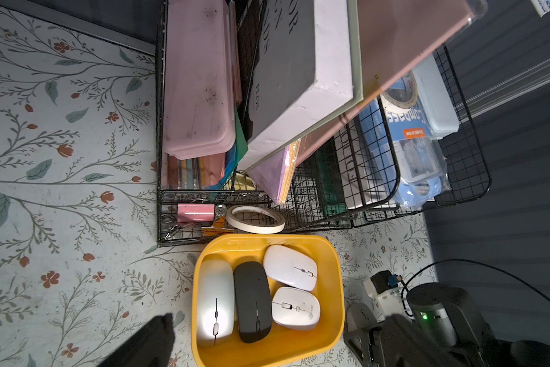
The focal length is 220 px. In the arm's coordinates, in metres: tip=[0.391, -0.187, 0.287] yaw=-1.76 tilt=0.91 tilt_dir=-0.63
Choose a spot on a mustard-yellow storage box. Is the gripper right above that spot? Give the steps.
Mustard-yellow storage box: at (267, 363)
Where the gripper would land: (183, 295)
Gap right in the picture ≈ 0.109 m
Gap up in the picture ≈ -0.081 m
Picture right, in the arm's axes = (cos(yaw), sin(yaw)) = (cos(-1.76), sin(-1.76)) = (-0.188, -0.982)
Picture up, in the arm's axes = (-sin(yaw), cos(yaw)) = (0.982, -0.188)
Move = gap right × picture right + gap up × picture up = 0.109 × (-0.188, -0.982) + (-0.081) × (0.982, -0.188) = (-0.100, -0.092) m
New position = tip + move = (0.391, -0.187) + (-0.100, -0.092) = (0.291, -0.279) m
Distance to move = √((-0.100)² + (-0.092)²) = 0.136 m
Lined up (within 0.02 m)? 0.136 ≥ 0.02, so no
